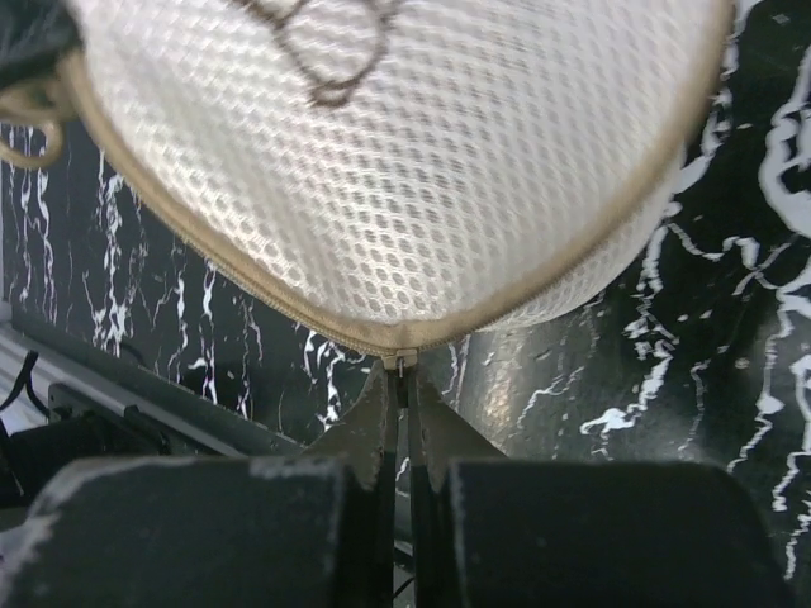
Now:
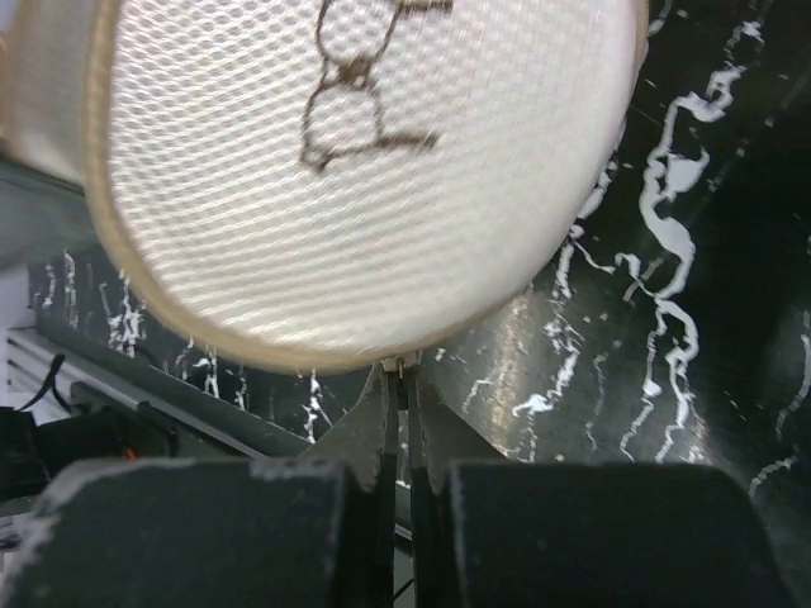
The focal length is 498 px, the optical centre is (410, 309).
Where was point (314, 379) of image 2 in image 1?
[331, 385]
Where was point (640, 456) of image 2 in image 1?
[747, 486]
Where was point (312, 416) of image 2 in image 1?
[327, 426]
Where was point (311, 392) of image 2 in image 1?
[327, 399]
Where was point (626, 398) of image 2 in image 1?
[734, 416]
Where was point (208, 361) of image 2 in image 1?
[205, 362]
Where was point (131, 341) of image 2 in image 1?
[117, 338]
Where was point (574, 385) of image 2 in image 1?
[664, 399]
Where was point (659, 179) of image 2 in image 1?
[789, 142]
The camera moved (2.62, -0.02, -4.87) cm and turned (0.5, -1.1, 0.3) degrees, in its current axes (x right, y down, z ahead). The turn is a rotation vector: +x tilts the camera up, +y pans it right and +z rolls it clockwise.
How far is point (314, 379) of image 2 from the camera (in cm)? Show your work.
Same point in image 1: (331, 385)
Lens distortion: small
Corrected for the turn = (331, 385) rotated by (-0.5, 1.1, -0.3) degrees = (341, 390)
Shift in x = 341 − 314 = 27 px
Pixels from centre = 341 − 410 = -69 px
Depth = (focal length × move right − pixels from centre × move ahead) / shift = (498 × 2.62 − (-69) × (-4.87)) / 27 = (1304.76 − 336.03) / 27 = 968.73 / 27 = 35.9 cm
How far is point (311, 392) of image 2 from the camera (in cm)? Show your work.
Same point in image 1: (327, 399)
Lens distortion: small
Corrected for the turn = (327, 399) rotated by (-0.5, 1.1, -0.3) degrees = (337, 404)
Shift in x = 337 − 311 = 26 px
Pixels from centre = 337 − 410 = -73 px
Depth = (focal length × move right − pixels from centre × move ahead) / shift = (498 × 2.62 − (-73) × (-4.87)) / 26 = (1304.76 − 355.51) / 26 = 949.25 / 26 = 36.5 cm
